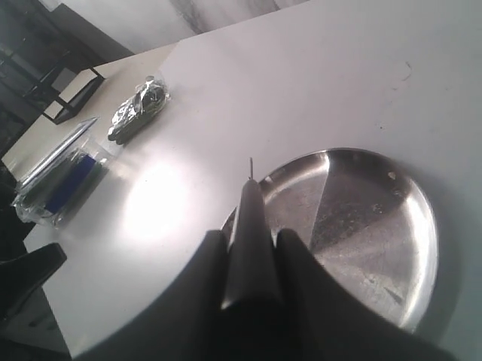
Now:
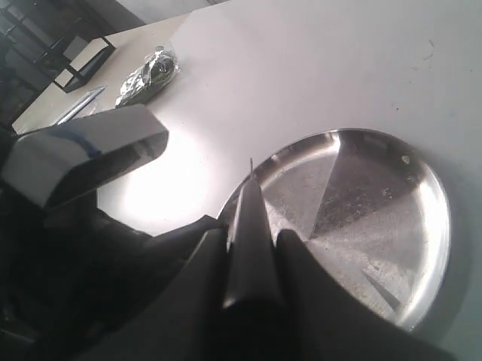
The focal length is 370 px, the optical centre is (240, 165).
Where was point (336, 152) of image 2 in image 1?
[326, 171]
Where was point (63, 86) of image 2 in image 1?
[53, 118]
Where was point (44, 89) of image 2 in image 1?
[33, 121]
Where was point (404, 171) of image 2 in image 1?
[391, 186]
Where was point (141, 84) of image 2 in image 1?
[133, 113]
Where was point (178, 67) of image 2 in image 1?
[168, 95]
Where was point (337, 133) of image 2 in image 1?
[326, 153]
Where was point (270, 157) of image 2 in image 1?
[264, 179]
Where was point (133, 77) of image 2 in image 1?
[125, 107]
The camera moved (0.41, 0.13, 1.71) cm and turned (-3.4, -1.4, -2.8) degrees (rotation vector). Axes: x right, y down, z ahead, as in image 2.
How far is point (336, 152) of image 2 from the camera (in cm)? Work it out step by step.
In image 1: (326, 171)
Lens distortion: small
Without the rotation = (326, 171) rotated by (3.4, 1.4, 2.8) degrees = (336, 153)
Parallax in y = 153 - 152 = 1 px, too small to triangulate
Depth by eye ≈ 42.5 cm
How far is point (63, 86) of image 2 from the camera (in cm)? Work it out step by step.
In image 1: (53, 118)
Lens distortion: small
Without the rotation = (53, 118) rotated by (3.4, 1.4, 2.8) degrees = (65, 87)
Parallax in x = 65 - 63 = 2 px, too small to triangulate
Depth by eye ≈ 190.1 cm
